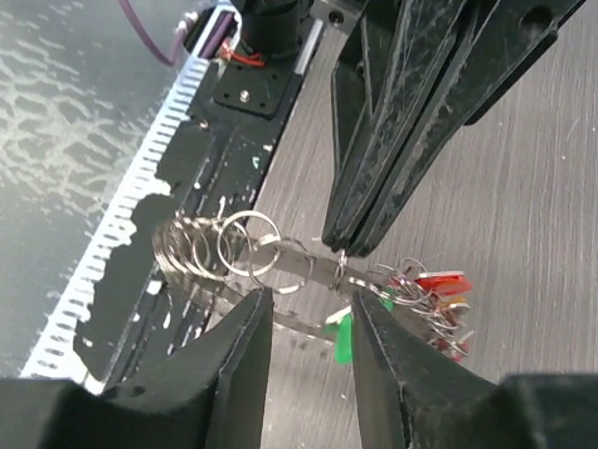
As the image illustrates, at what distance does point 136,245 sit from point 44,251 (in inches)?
3.26

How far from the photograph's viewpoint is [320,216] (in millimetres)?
474

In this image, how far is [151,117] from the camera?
1.712 ft

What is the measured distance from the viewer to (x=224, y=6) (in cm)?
59.6

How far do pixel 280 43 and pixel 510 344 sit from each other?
37.5cm

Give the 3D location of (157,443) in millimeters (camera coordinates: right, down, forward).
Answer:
(-14, 22, 49)

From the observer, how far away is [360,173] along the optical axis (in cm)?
14.3

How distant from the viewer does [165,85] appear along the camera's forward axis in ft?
1.778

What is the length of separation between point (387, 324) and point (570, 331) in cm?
39.2

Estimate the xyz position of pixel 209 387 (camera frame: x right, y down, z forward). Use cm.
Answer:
(-1.4, 2.5, 7.6)

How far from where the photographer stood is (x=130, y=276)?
0.445 metres

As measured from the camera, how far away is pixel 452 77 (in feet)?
0.444

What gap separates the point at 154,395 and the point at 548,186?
50.4cm

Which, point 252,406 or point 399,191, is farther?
point 399,191

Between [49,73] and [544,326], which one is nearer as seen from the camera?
[544,326]

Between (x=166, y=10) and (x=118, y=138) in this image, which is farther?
(x=166, y=10)

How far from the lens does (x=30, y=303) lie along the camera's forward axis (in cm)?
43.4

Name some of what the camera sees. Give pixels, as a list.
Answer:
- keys (432, 286)
- silver band (287, 264)
